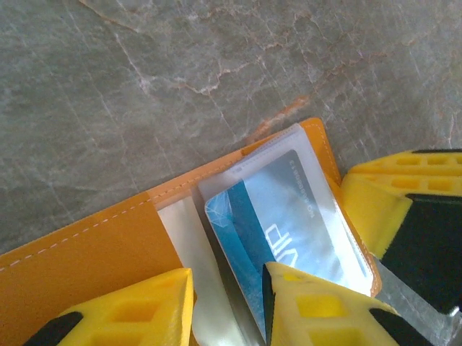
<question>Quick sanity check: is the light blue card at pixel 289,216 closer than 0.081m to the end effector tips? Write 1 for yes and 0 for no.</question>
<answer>1</answer>
